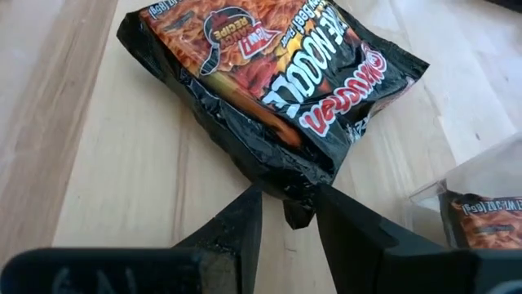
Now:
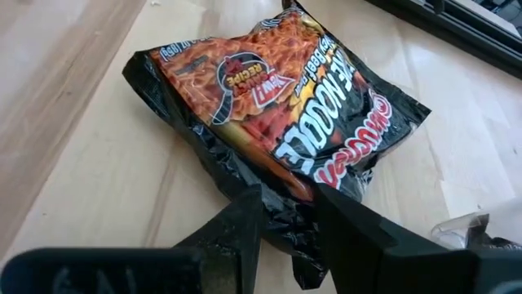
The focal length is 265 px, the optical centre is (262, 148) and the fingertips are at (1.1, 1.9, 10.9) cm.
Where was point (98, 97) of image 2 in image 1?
[100, 82]
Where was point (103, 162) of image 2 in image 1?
[120, 144]
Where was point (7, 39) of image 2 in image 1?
[4, 41]
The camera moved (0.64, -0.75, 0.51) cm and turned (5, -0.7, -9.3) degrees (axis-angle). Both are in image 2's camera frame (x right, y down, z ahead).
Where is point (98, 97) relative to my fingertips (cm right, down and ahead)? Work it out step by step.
Match in image 1: (100, 82)
Lens distortion: small
With the camera's turn undone = (100, 82) rotated by (-5, 0.7, 9.3) degrees = (118, 82)
Shift in x = 118 - 98 = 20 px
Pixels from centre = 118 - 262 = -144 px
Depth = (focal length · move right - pixels from centre · move ahead) / shift = (265 · 0.64 - (-144) · 0.51) / 20 = (169.6 - (-73.44)) / 20 = 243.04 / 20 = 12.2 cm
Right of the camera ≈ -7.7 cm
Down from the camera ≈ -2.4 cm
From the fingertips = (right, down, depth) - fingertips = (-7.7, -2.4, 12.2) - (1.1, 1.9, 10.9) = (-8.8, -4.3, 1.3) cm
If I closed now, would that point be between the fingertips? no
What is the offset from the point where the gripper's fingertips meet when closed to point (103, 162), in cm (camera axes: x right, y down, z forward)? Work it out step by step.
Match in image 1: (120, 144)
Lens distortion: small
With the camera's turn undone = (120, 144) rotated by (-5, 0.7, 9.3) degrees = (125, 145)
Shift in x = 125 - 103 = 22 px
Pixels from centre = 125 - 262 = -137 px
Depth = (focal length · move right - pixels from centre · move ahead) / shift = (265 · 0.64 - (-137) · 0.51) / 22 = (169.6 - (-69.87)) / 22 = 239.47 / 22 = 10.9 cm
Right of the camera = (x - centre x) · depth / focal length = (103 - 262) · 10.9 / 265 = -6.5 cm
Down from the camera = (y - centre y) · depth / focal length = (162 - 148) · 10.9 / 265 = 0.6 cm
From the fingertips = (right, down, depth) - fingertips = (-6.5, 0.6, 10.9) - (1.1, 1.9, 10.9) = (-7.6, -1.3, 0.0) cm
If I closed now, would that point be between the fingertips? no
